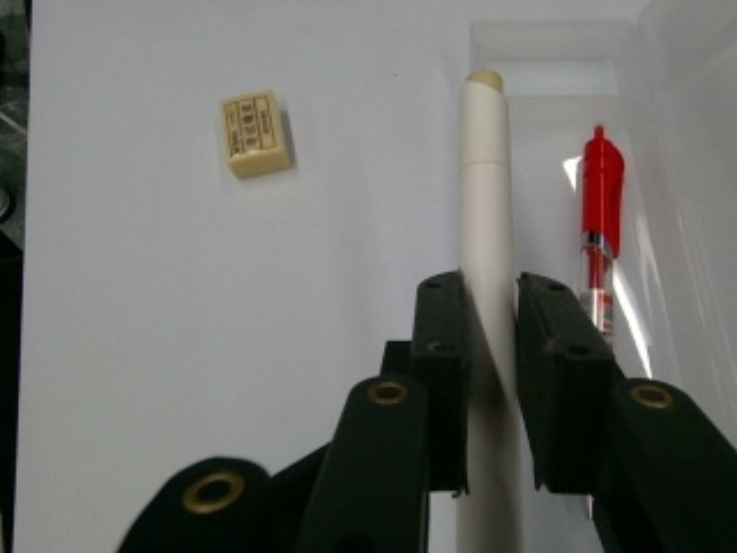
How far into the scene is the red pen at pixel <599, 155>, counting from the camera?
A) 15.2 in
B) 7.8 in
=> B)
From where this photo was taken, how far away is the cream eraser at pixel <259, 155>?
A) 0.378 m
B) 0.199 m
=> B)
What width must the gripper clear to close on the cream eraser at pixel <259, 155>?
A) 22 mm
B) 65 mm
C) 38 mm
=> A)
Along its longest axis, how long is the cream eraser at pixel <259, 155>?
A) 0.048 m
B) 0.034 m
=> B)
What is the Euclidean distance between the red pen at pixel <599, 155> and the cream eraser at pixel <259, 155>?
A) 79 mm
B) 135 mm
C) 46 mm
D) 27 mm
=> B)
